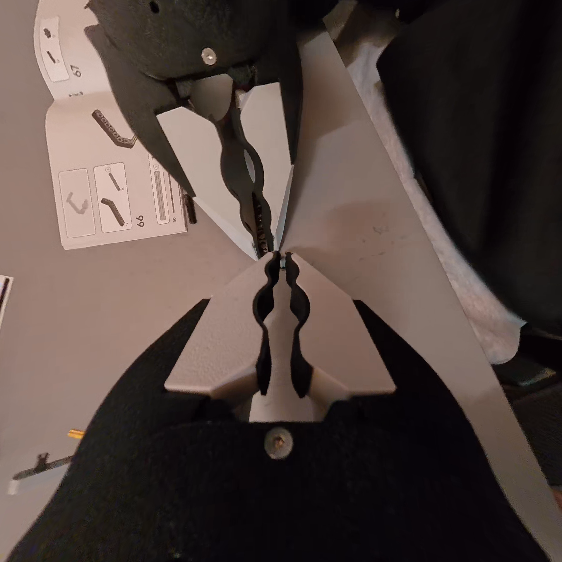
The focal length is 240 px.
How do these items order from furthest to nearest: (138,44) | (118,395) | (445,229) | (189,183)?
(445,229)
(189,183)
(138,44)
(118,395)

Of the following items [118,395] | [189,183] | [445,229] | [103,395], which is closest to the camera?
[118,395]

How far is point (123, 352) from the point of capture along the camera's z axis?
187 millimetres

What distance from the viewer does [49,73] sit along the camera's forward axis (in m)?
0.200

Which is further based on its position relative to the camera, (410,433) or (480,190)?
(480,190)

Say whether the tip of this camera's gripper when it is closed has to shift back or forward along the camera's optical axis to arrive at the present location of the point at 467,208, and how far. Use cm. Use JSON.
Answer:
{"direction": "forward", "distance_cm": 4.3}

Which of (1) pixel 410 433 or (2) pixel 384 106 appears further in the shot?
(2) pixel 384 106

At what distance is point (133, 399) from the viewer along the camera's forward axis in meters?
0.062

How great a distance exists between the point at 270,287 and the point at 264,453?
0.065 meters

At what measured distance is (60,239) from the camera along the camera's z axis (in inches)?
7.78

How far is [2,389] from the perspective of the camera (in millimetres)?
189

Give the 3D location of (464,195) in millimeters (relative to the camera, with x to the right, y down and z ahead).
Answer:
(150, -70, 194)

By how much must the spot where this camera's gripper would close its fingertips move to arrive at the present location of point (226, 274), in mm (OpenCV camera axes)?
(-44, 10, 36)

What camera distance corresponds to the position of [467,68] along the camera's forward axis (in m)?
0.171

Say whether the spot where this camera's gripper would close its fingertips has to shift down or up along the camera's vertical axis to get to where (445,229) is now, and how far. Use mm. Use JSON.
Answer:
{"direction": "up", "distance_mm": 33}

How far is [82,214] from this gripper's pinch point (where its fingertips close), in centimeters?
17.7

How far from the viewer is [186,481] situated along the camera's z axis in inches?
1.75

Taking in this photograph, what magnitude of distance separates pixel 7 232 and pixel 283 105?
0.251 metres

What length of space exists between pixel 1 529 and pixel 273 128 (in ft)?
1.146

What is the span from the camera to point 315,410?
17.1cm

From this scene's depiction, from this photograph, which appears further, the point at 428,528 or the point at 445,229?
the point at 445,229

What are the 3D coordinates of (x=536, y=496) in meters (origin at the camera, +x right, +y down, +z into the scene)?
(0.177, 0.149, 0.163)

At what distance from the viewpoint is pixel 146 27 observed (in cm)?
9.6

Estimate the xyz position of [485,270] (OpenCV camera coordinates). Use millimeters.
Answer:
(180, -10, 208)

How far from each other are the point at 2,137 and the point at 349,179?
0.305 metres

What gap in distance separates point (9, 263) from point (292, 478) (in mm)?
281

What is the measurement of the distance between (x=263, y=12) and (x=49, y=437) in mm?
308
